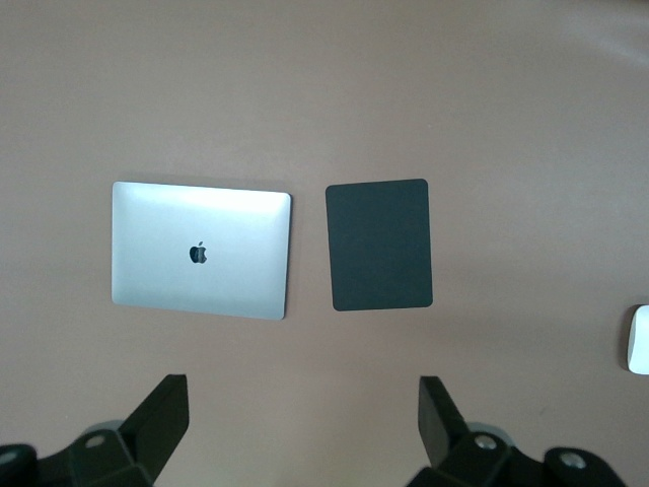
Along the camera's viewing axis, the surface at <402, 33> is 0.611 m out.
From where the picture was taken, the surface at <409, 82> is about 0.617 m away.
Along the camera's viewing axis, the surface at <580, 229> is 0.618 m out.
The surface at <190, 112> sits 0.647 m from the camera.
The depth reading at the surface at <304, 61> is 0.626 m.
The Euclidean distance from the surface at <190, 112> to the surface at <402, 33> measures 0.363 m.
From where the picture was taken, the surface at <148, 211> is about 0.663 m away.
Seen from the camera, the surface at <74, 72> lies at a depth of 0.655 m.
